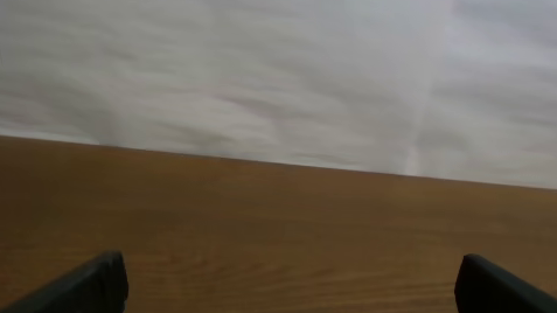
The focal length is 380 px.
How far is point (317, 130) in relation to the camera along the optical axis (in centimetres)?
65.9

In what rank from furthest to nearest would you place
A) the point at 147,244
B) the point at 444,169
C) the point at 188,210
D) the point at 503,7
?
1. the point at 444,169
2. the point at 503,7
3. the point at 188,210
4. the point at 147,244

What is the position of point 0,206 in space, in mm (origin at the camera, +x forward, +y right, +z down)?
(490, -353, 63)

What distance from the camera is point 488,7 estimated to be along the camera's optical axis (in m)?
0.563

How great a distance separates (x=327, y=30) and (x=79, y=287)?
55.8 cm

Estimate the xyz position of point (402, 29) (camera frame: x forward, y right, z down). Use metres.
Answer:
(0.579, 0.195, -0.199)

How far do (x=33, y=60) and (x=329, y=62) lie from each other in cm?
47.0

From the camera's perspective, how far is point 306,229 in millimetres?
518

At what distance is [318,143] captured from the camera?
26.44 inches

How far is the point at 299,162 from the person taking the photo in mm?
688

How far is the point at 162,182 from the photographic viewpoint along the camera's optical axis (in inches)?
22.86

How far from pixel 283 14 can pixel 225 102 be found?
171mm

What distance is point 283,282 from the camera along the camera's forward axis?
0.426 metres

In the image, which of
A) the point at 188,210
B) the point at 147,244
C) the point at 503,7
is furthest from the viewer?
the point at 503,7

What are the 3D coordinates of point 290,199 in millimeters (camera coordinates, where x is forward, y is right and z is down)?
(582, 19, 64)

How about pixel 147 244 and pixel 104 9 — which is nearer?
pixel 147 244

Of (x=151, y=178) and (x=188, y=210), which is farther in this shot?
(x=151, y=178)

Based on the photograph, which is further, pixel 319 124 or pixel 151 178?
pixel 319 124

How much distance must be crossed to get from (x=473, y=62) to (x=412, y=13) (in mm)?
136

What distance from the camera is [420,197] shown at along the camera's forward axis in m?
0.627

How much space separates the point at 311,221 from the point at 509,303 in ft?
1.527

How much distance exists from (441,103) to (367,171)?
6.92 inches

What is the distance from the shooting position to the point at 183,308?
1.246ft
